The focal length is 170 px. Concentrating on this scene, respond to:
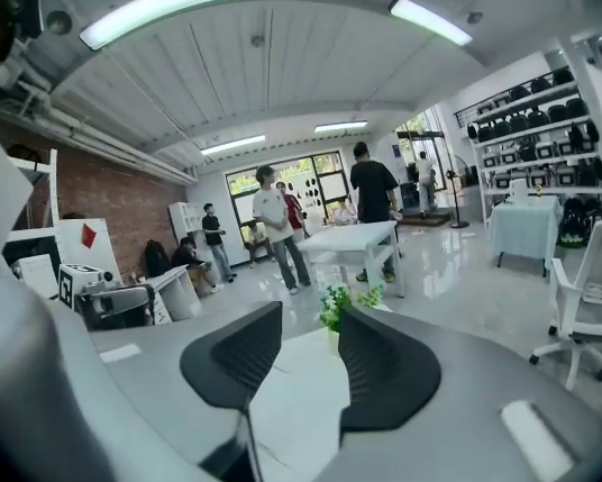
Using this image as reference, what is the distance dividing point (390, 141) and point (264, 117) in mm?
4235

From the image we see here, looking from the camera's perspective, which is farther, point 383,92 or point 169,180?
point 169,180

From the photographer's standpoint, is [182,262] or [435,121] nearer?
[182,262]

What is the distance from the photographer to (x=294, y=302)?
2195 mm

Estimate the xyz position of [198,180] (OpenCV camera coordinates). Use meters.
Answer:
(-2.908, -1.637, 4.178)

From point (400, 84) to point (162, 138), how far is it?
438.1 cm

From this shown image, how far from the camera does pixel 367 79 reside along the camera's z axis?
1.89 metres

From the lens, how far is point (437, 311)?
1.17 meters

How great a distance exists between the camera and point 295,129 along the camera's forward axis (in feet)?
11.26

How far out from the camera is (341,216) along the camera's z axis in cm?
389.3

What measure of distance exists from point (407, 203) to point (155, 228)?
647.1 cm

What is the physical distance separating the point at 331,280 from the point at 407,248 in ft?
4.57

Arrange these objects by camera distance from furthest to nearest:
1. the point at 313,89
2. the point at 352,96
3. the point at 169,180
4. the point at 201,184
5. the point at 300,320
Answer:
the point at 201,184
the point at 169,180
the point at 352,96
the point at 313,89
the point at 300,320

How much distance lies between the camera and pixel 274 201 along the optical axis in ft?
6.93

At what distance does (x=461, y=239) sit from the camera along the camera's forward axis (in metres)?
2.07

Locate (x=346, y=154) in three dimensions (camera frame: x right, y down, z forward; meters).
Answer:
(1.343, -2.561, 4.503)

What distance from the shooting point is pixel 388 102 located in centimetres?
263.0

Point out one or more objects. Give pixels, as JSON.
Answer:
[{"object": "plant", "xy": [348, 303]}]
